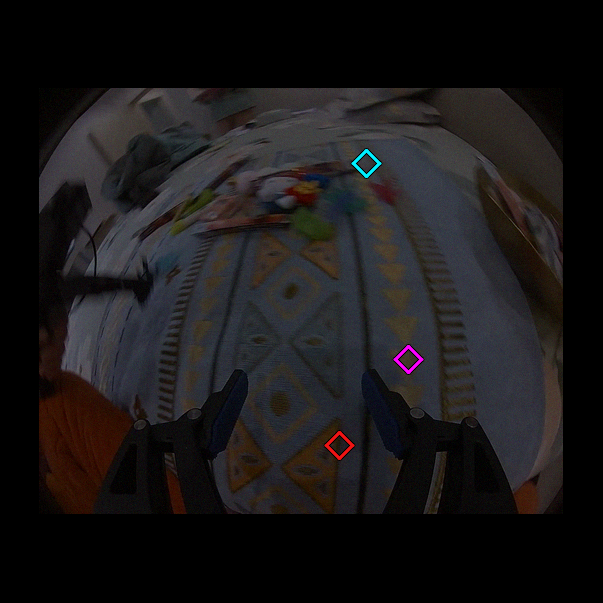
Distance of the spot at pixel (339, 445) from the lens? Roughly 12.1 cm
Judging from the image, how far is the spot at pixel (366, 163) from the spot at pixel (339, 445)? Roughly 39.8 cm
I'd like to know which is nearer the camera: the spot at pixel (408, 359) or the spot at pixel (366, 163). The spot at pixel (408, 359)
